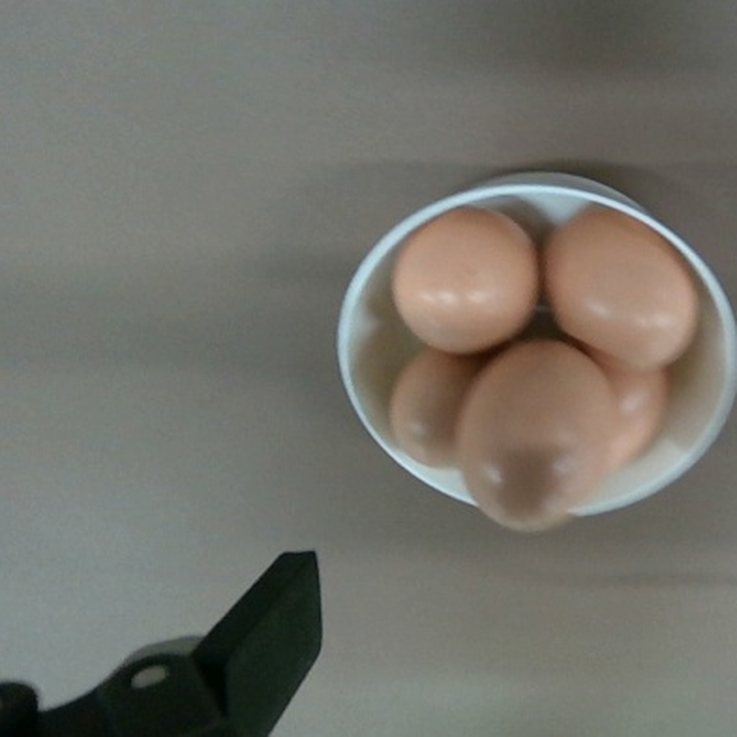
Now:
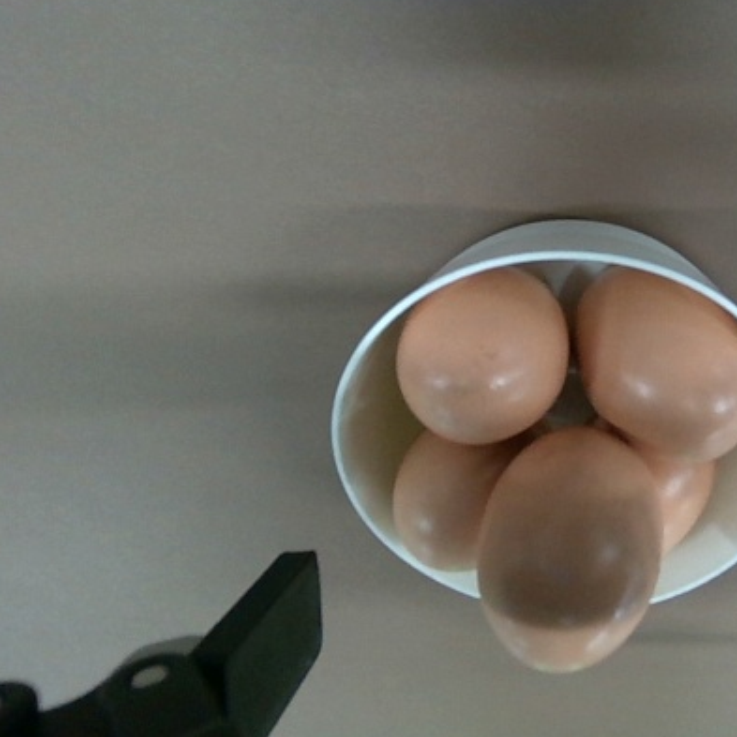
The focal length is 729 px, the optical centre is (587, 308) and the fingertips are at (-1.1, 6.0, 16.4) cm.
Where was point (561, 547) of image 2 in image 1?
[525, 428]
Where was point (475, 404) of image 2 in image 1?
[458, 314]
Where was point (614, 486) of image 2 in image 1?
[571, 383]
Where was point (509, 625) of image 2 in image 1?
[483, 496]
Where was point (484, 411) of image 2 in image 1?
[466, 321]
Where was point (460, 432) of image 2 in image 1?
[446, 341]
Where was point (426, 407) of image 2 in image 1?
[419, 320]
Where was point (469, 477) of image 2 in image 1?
[455, 385]
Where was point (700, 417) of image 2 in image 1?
[644, 328]
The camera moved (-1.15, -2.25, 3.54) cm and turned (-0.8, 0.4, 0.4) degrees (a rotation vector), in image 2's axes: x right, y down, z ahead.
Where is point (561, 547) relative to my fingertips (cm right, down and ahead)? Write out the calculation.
Match in image 1: (525, 428)
Lens distortion: small
Without the rotation = (525, 428) rotated by (0.8, -0.4, -0.4) degrees = (521, 418)
Parallax in y = 418 - 547 = -129 px
Pixels from centre = 418 - 308 = 110 px
Depth = (focal length * move down - pixels from centre * move ahead) / parallax = (729 * (-2.25) - 110 * 3.54) / (-129) = (-1640.25 - 389.4) / (-129) = -2029.65 / (-129) = 15.7 cm
Right of the camera = (x - centre x) * depth / focal length = (561 - 587) * 15.7 / 729 = -0.6 cm
Down from the camera = (y - centre y) * depth / focal length = (547 - 308) * 15.7 / 729 = 5.1 cm
From the fingertips = (right, down, depth) - fingertips = (-0.6, 5.1, 15.7) - (-1.1, 6.0, 16.4) = (0.5, -0.9, -0.7) cm
Between the fingers? yes
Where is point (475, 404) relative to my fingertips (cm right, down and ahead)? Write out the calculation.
Match in image 1: (458, 314)
Lens distortion: small
Without the rotation = (458, 314) rotated by (0.8, -0.4, -0.4) degrees = (453, 305)
Parallax in y = 305 - 404 = -99 px
Pixels from centre = 305 - 308 = -3 px
Depth = (focal length * move down - pixels from centre * move ahead) / parallax = (729 * (-2.25) - (-3) * 3.54) / (-99) = (-1640.25 - (-10.62)) / (-99) = -1629.63 / (-99) = 16.5 cm
Right of the camera = (x - centre x) * depth / focal length = (475 - 587) * 16.5 / 729 = -2.5 cm
Down from the camera = (y - centre y) * depth / focal length = (404 - 308) * 16.5 / 729 = 2.2 cm
From the fingertips = (right, down, depth) - fingertips = (-2.5, 2.2, 16.5) - (-1.1, 6.0, 16.4) = (-1.4, -3.8, 0.1) cm
Between the fingers? no
